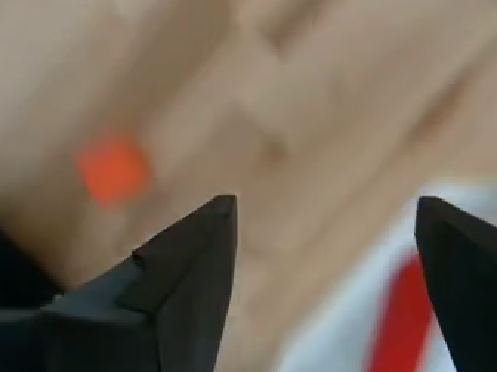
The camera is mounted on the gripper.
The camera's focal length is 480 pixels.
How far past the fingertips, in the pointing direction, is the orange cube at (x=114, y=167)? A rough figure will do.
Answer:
19 centimeters.
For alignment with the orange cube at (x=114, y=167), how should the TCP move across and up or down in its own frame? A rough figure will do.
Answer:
It's 13 centimeters left and 7 centimeters down in the gripper's frame.
